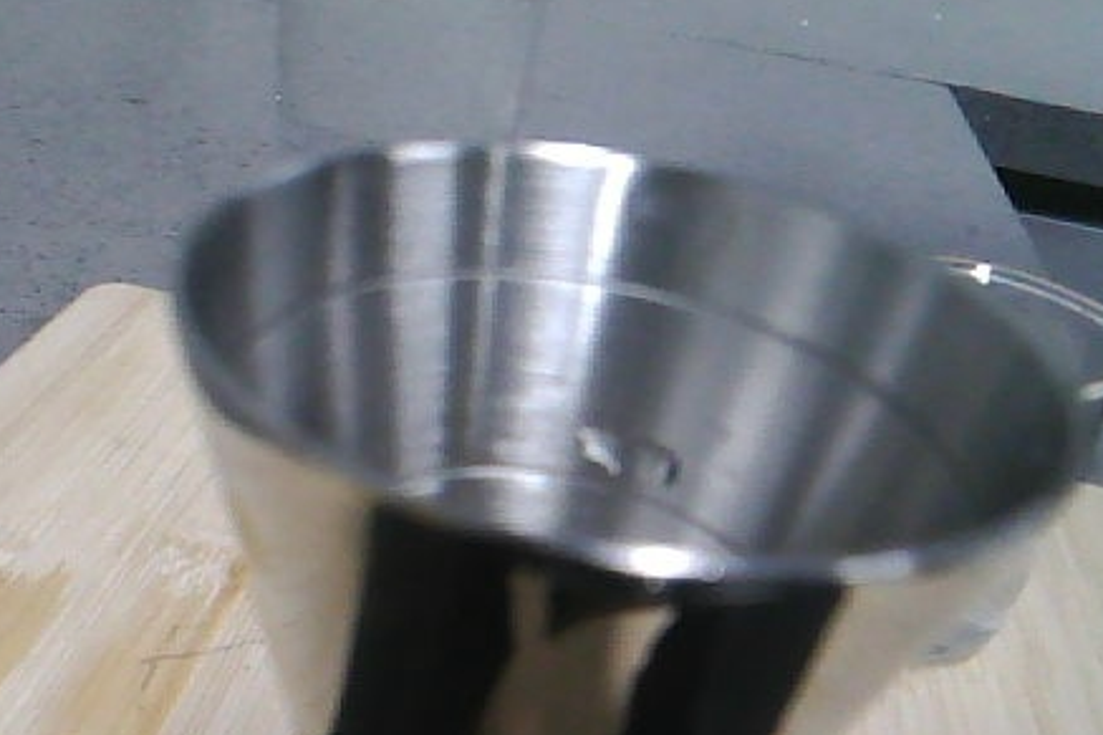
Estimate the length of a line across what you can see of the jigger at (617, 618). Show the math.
True size: about 3.7 cm
Edge pixels: (282, 677), (998, 552)
Size in the image = sqrt((998 - 282)^2 + (677 - 552)^2) = 727 px
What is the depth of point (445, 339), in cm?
8.6
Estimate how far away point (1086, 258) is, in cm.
74.6
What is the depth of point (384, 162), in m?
0.077
